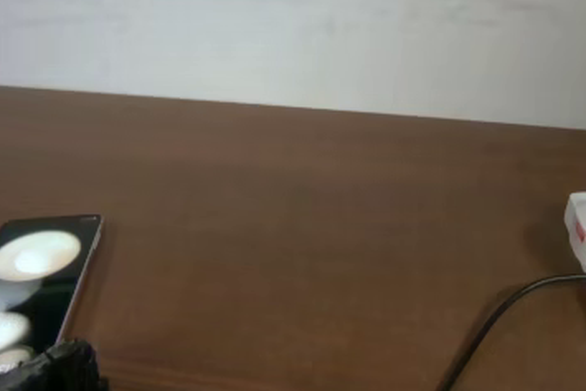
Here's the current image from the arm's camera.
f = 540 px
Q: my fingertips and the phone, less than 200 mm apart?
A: no
